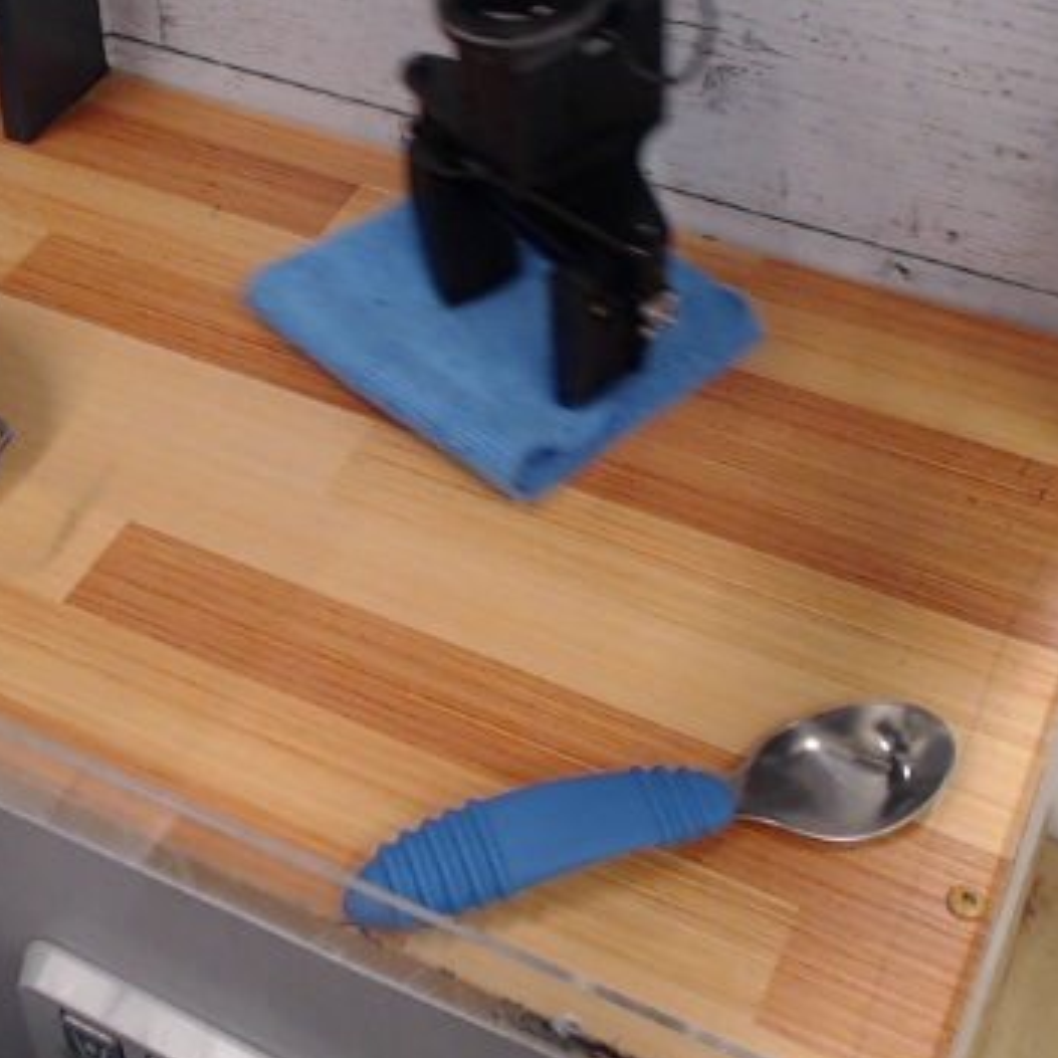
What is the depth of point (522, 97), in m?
0.438
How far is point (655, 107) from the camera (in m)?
0.465
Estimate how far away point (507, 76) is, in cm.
43.6
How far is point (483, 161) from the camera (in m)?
0.463
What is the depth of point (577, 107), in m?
0.450
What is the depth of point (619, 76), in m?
0.452
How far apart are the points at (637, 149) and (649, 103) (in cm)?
1.5
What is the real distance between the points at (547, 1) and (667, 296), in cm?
7.9
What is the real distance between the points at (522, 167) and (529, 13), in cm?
4.2
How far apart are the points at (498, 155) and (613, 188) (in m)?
0.031
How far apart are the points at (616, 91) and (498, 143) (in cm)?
3.2
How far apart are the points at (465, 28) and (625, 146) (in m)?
0.058
